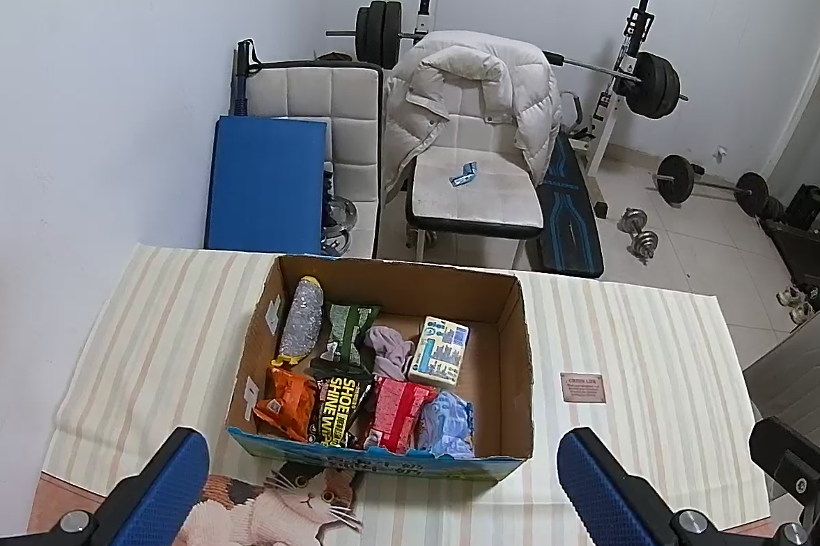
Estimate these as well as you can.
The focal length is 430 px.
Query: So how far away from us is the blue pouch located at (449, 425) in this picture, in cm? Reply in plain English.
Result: From the viewpoint of this photo, the blue pouch located at (449, 425) is 49 cm away.
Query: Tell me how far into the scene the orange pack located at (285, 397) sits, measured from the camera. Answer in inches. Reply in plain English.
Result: The z-distance from the camera to the orange pack located at (285, 397) is 20 in.
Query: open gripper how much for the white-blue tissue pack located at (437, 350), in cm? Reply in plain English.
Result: To grasp the white-blue tissue pack located at (437, 350), the gripper must open about 6 cm.
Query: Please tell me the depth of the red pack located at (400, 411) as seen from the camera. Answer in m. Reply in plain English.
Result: The red pack located at (400, 411) appears at a camera distance of 0.50 m.
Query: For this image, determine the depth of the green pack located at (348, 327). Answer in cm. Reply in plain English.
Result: Along the camera's viewing axis, the green pack located at (348, 327) is 56 cm out.
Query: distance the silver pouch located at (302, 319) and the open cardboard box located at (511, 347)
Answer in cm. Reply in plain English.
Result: The actual distance between the silver pouch located at (302, 319) and the open cardboard box located at (511, 347) is close to 28 cm.
